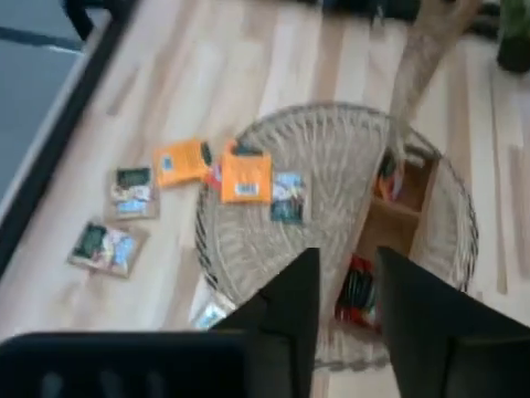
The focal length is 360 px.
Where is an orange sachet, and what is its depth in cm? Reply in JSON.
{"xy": [246, 169], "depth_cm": 48.6}
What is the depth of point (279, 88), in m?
0.563
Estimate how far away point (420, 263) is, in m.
0.471
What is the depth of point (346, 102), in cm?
56.4
